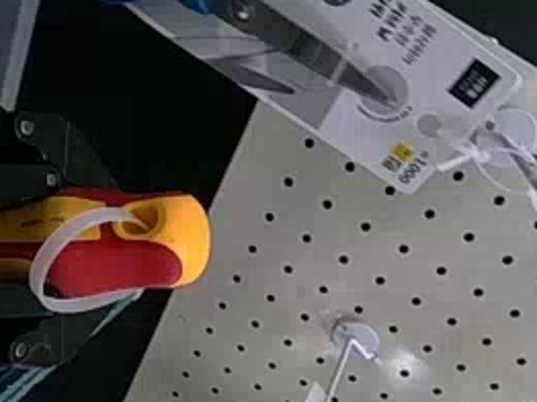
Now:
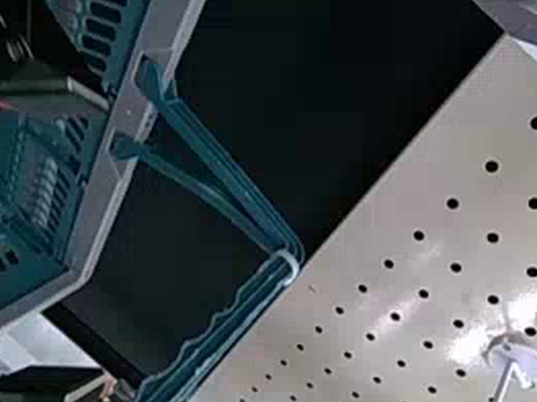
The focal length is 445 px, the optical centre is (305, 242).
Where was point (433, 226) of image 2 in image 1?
[261, 239]
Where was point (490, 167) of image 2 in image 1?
[288, 182]
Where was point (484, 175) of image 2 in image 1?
[285, 189]
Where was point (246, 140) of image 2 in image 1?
hidden
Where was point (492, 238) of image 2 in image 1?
[307, 239]
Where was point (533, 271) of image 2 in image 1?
[344, 259]
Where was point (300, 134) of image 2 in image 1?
[145, 184]
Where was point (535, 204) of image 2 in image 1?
[328, 204]
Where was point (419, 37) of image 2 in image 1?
[217, 92]
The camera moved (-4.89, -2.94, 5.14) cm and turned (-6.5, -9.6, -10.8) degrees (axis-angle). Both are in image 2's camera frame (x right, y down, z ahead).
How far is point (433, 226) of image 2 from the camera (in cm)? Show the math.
Same point in image 1: (261, 239)
Lens distortion: small
With the camera's turn undone = (261, 239) rotated by (6.5, 9.6, 10.8) degrees = (341, 187)
Shift in x = 341 - 433 = -92 px
Pixels from centre = 341 - 305 = 36 px
Depth = (focal length × move right - pixels from centre × move ahead) / shift = (445 × (-4.89) - 36 × 5.14) / (-92) = (-2176.05 - 185.04) / (-92) = -2361.09 / (-92) = 25.7 cm
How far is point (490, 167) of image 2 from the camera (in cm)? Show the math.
Same point in image 1: (288, 182)
Lens distortion: small
With the camera's turn undone = (288, 182) rotated by (6.5, 9.6, 10.8) degrees = (380, 134)
Shift in x = 380 - 490 = -110 px
Pixels from centre = 380 - 305 = 75 px
Depth = (focal length × move right - pixels from centre × move ahead) / shift = (445 × (-4.89) - 75 × 5.14) / (-110) = (-2176.05 - 385.5) / (-110) = -2561.55 / (-110) = 23.3 cm
